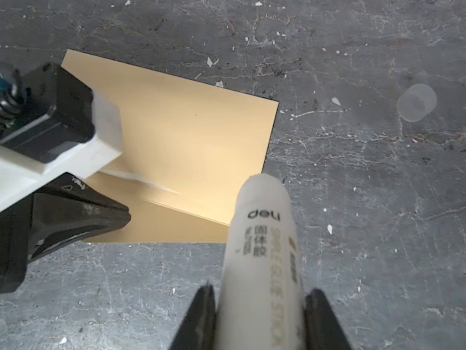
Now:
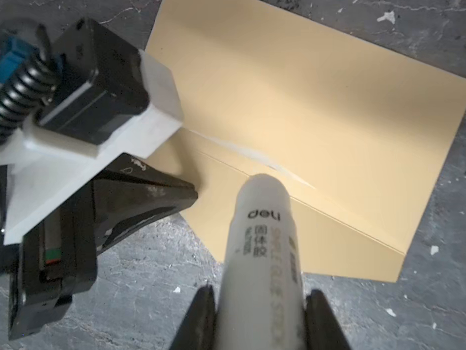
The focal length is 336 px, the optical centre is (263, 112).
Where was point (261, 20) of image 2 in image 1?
[130, 98]
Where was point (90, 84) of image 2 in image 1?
moved
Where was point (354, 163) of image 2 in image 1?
[205, 190]
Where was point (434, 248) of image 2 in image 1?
hidden
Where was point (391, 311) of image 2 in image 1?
hidden
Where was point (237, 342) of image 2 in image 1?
on the gripper
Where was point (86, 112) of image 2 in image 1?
moved
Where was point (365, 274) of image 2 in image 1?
hidden
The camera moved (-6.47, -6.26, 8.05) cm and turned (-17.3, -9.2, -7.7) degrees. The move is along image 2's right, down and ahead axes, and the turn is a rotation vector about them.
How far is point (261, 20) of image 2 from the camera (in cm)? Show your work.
In image 1: (130, 98)
Lens distortion: small, but non-square pixels can throw off triangulation
Estimated depth: about 23.6 cm
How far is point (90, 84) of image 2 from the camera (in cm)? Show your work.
In image 1: it moved, so can't triangulate
Estimated depth: about 10.8 cm
